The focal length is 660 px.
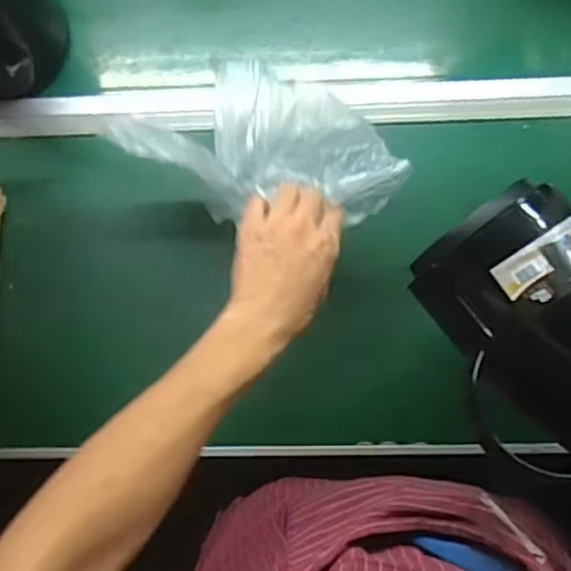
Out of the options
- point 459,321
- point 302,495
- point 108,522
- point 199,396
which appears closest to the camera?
point 108,522

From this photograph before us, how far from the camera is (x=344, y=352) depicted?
683mm

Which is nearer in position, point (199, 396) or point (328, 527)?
point (199, 396)

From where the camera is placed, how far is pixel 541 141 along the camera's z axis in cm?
68.0

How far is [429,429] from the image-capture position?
653mm

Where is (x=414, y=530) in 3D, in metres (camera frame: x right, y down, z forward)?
(0.096, 0.182, 0.490)

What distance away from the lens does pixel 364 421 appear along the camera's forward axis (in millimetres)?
668

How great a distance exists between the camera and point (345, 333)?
2.243ft

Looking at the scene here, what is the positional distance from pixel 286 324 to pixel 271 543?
176 millimetres

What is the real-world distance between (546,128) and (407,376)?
28.9 centimetres

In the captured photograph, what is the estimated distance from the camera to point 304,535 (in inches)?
19.64

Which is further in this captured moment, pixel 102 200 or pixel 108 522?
pixel 102 200

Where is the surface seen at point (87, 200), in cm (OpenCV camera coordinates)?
(-20.7, -8.9, 68.2)

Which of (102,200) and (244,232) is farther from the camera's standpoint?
(102,200)

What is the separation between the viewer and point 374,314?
679 mm

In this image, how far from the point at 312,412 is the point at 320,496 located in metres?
0.14

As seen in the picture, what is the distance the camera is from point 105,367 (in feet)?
2.38

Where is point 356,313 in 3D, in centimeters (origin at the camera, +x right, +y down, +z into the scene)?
(7.3, 2.9, 68.1)

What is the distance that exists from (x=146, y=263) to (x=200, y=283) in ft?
0.20

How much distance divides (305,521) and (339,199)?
0.26 m

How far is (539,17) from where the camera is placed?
0.74 m

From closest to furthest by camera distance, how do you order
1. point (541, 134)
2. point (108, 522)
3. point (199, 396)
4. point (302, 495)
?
point (108, 522) → point (199, 396) → point (302, 495) → point (541, 134)

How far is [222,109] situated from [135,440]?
0.31 m
